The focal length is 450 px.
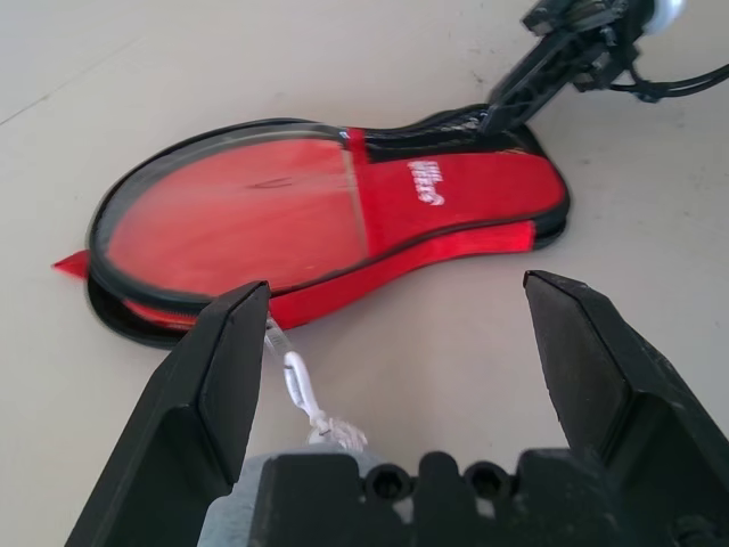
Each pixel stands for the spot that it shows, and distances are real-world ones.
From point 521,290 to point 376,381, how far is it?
0.098m

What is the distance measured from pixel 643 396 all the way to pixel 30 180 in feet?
1.325

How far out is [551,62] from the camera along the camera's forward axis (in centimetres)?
28.1

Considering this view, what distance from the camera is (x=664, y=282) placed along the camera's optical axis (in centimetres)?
25.4

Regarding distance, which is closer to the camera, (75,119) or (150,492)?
(150,492)

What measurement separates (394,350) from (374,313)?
25 millimetres

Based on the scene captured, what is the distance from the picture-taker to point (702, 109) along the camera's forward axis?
0.356 metres

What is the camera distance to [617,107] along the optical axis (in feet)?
1.191

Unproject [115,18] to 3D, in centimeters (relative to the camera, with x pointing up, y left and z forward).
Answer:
(29.4, 28.8, 51.1)

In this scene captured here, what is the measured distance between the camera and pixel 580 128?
1.143 feet

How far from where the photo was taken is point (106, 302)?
0.247m

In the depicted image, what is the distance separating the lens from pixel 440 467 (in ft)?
0.211

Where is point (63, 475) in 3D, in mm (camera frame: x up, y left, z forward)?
(-89, 134, 197)

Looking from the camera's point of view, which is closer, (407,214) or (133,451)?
(133,451)

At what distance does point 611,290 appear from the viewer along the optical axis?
251mm

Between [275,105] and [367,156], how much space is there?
0.439 feet

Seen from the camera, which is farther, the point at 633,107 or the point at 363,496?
the point at 633,107

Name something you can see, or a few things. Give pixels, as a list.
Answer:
- white cord (300, 388)
